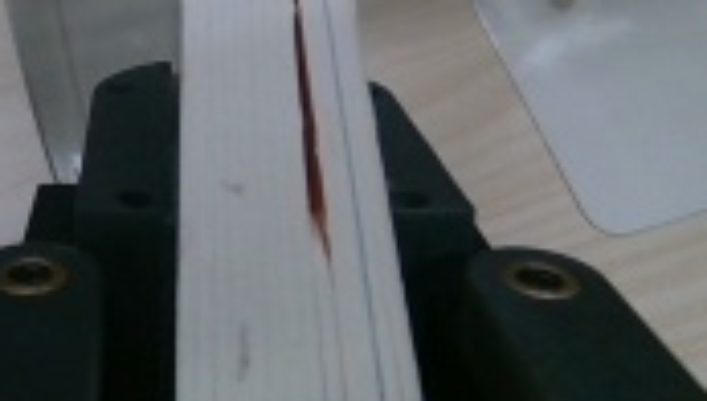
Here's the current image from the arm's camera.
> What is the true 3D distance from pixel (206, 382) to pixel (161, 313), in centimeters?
1.3 cm
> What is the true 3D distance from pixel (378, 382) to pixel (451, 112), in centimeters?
22.8 cm
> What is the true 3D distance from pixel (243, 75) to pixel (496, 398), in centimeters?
3.5 cm
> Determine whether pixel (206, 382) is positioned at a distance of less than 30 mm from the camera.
No
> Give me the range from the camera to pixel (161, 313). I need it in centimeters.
8.0 cm
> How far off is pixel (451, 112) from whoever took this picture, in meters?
0.294 m
